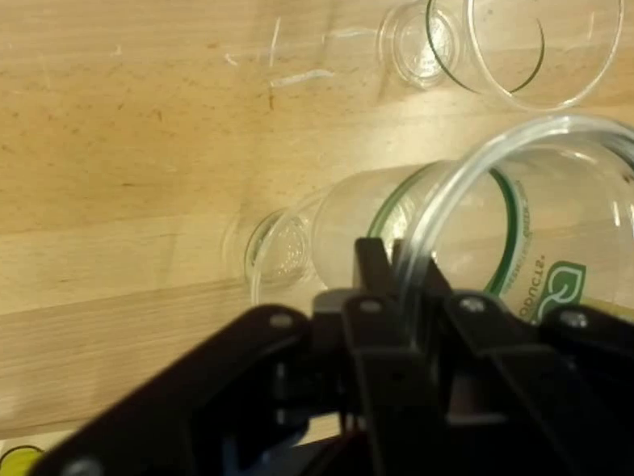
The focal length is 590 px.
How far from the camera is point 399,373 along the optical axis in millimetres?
96

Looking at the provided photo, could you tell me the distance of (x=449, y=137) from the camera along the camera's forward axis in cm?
39.3

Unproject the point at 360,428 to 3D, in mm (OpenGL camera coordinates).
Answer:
(7, -30, -92)

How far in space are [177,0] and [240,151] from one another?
0.288 feet

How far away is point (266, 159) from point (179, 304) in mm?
99

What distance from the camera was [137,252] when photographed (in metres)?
0.330

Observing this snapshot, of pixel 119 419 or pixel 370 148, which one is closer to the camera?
pixel 119 419

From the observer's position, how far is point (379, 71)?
1.219 ft

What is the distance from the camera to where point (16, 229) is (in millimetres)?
308

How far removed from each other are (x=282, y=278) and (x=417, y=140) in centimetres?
12.5

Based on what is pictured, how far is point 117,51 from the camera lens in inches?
12.52

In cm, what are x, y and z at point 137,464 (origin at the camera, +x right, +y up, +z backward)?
(-2.5, -3.2, -8.1)

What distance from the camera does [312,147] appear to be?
0.361m

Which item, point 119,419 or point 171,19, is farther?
point 171,19

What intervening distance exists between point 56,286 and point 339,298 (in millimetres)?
231

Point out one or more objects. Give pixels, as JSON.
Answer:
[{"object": "held cups", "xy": [574, 209]}]

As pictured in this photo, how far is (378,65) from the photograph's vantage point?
1.218 feet

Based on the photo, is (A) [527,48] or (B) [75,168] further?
(A) [527,48]
